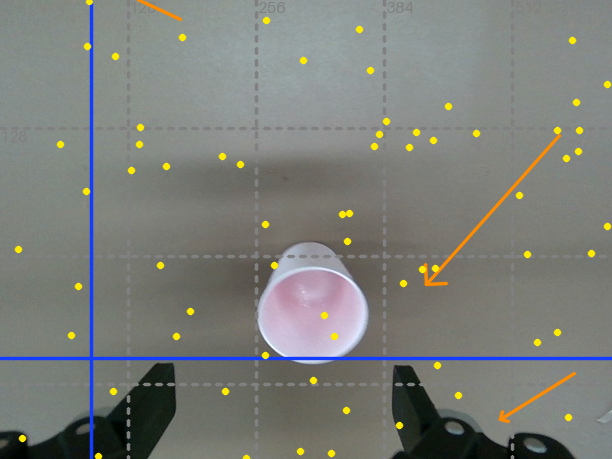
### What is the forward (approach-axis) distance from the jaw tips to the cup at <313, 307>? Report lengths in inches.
6.4 in

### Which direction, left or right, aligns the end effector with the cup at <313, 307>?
right

